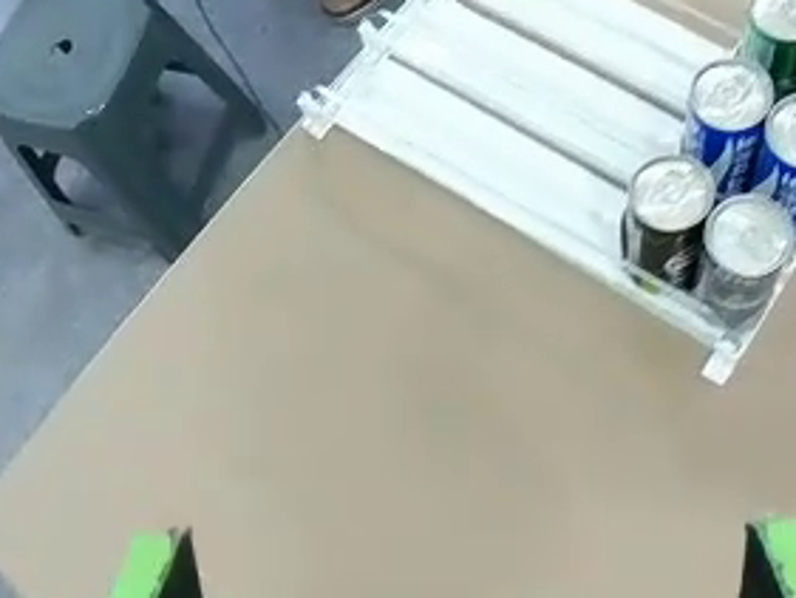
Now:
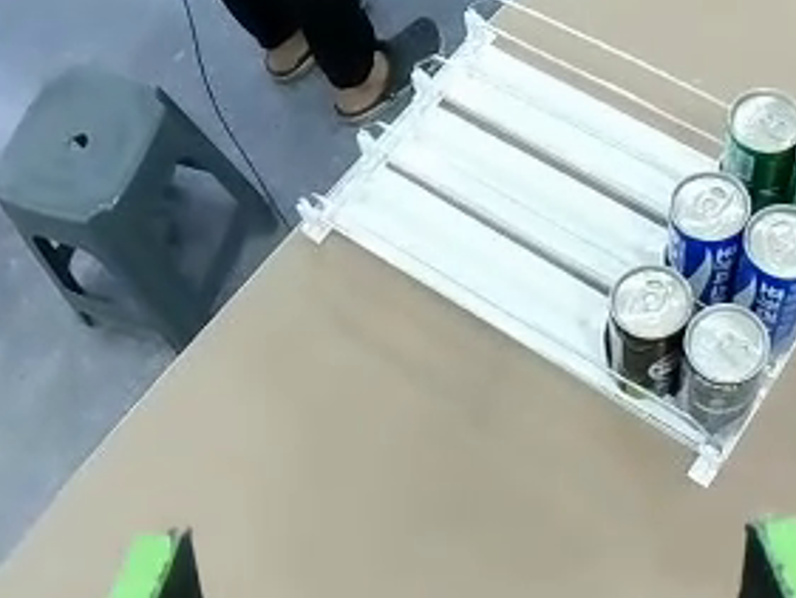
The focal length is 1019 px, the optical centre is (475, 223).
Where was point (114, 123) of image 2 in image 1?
[99, 28]
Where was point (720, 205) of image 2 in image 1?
[741, 93]
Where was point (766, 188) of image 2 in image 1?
[785, 78]
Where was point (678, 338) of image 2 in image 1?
[698, 231]
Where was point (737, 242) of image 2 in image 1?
[758, 132]
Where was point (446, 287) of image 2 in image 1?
[452, 181]
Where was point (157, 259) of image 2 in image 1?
[145, 165]
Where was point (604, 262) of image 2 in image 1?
[619, 154]
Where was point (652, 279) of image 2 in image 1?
[673, 169]
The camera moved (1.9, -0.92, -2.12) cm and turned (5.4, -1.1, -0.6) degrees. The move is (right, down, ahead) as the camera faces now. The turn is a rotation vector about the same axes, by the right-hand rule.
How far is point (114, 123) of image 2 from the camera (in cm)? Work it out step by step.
In image 1: (99, 28)
Lens distortion: too large to triangulate
Estimated depth: about 151.0 cm
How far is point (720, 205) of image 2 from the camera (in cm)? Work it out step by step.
In image 1: (741, 93)
Lens distortion: small
Without the rotation = (741, 93) rotated by (-5.4, 1.1, 0.6) degrees = (761, 192)
Shift in x = 761 - 720 = 41 px
Pixels from centre = 761 - 475 = 286 px
Depth = (focal length * move right - pixels from centre * move ahead) / shift = (1019 * 1.9 - 286 * (-2.12)) / 41 = (1936.1 - (-606.32)) / 41 = 2542.42 / 41 = 62.0 cm
